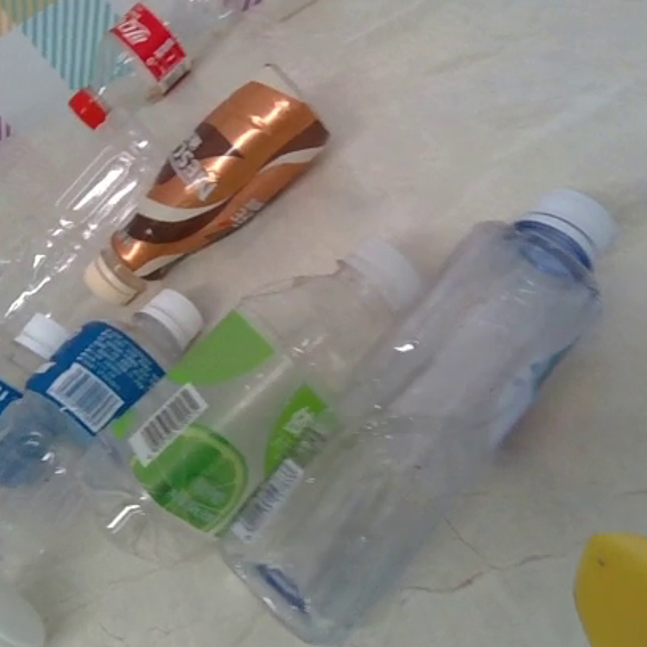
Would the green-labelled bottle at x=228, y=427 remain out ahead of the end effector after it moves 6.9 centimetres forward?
yes
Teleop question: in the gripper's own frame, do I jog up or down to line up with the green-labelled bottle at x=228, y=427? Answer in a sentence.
Move the gripper down.
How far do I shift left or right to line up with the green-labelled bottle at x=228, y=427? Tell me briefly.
Roughly 1.1 centimetres to the left.
